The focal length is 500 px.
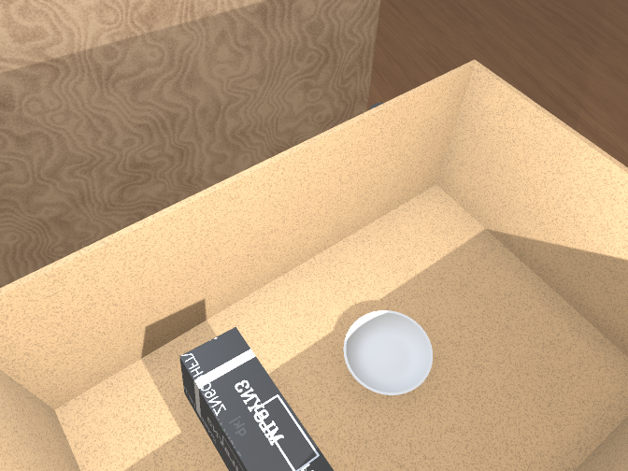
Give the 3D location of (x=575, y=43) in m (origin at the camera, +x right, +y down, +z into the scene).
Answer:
(1.171, -0.861, 2.227)

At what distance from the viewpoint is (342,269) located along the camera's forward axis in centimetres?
68.3

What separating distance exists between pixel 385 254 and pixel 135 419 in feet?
1.215

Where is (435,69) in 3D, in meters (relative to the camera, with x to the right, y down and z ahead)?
(0.510, -0.694, 2.097)

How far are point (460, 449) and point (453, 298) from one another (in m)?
0.189

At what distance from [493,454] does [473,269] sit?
23.9 cm

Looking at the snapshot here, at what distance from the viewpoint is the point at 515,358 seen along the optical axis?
612mm

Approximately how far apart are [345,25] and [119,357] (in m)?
0.729

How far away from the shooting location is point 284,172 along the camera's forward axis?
522 millimetres

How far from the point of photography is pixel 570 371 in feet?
1.978

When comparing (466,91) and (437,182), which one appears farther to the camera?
(437,182)

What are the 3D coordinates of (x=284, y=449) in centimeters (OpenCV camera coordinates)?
(-2.7, 19.5, 46.2)

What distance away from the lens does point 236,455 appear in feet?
1.506

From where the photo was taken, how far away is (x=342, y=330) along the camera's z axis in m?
0.631

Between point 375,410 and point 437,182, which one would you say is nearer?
point 375,410

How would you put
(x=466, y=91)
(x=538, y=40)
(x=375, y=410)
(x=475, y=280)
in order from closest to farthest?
(x=375, y=410)
(x=466, y=91)
(x=475, y=280)
(x=538, y=40)

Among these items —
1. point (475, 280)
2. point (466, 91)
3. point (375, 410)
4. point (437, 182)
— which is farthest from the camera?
point (437, 182)

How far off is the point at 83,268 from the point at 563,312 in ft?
1.862

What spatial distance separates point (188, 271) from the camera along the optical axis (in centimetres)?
54.1

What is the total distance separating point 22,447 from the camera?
41.7 cm

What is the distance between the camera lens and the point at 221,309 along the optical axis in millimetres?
642

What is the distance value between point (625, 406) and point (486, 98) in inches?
15.68
